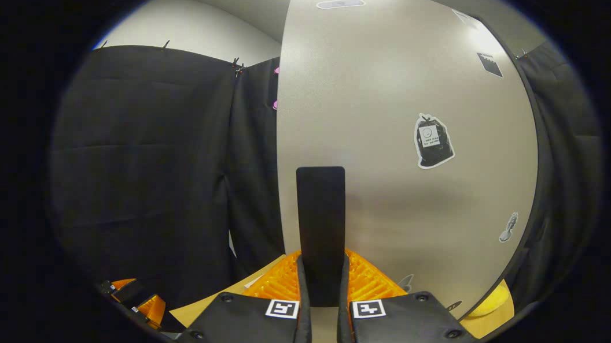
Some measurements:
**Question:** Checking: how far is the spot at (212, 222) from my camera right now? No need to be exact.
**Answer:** 101 cm.

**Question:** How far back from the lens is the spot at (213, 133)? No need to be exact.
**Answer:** 101 cm.

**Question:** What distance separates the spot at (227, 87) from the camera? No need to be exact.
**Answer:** 99 cm.

